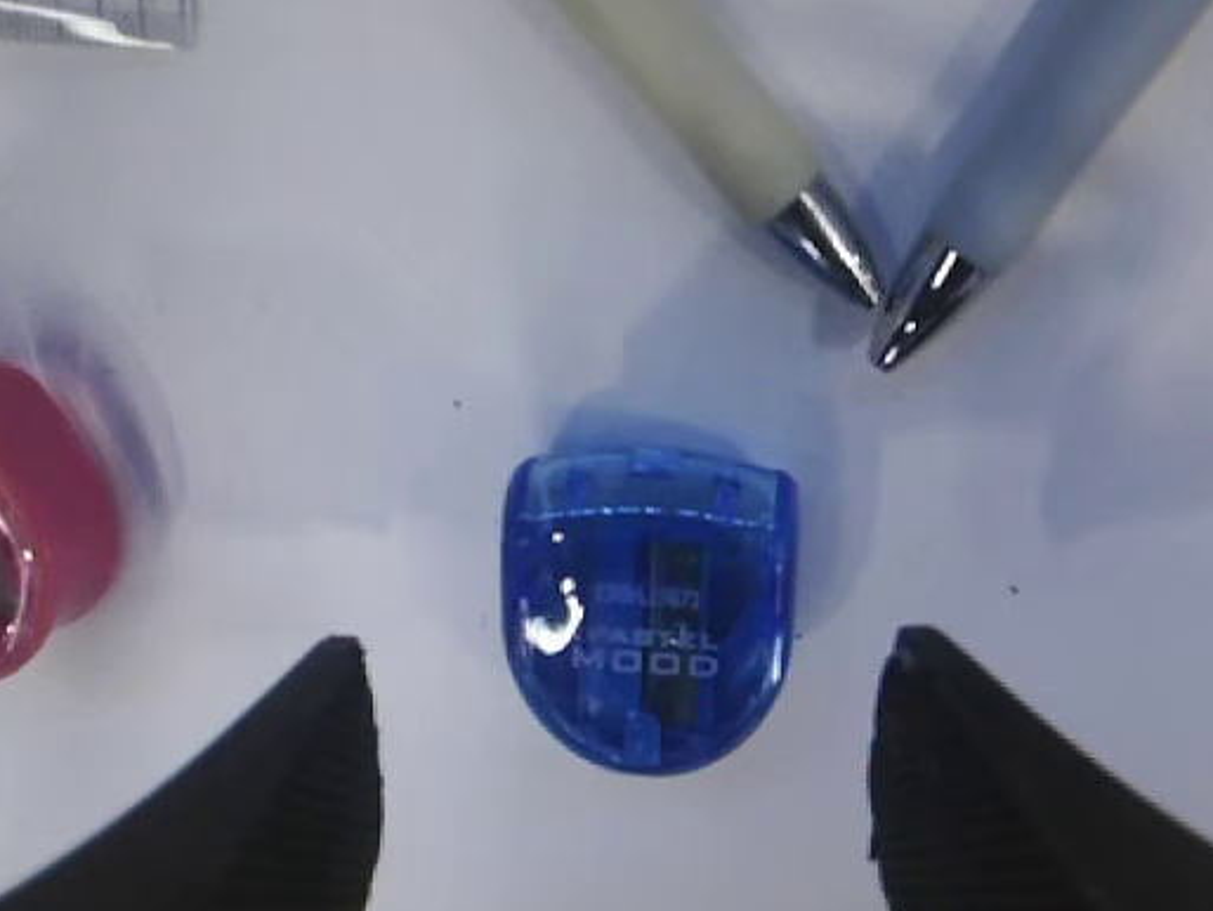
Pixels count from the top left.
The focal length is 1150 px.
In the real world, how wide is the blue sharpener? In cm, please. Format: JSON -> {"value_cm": 3.6}
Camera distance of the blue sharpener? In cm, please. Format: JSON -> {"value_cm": 13.9}
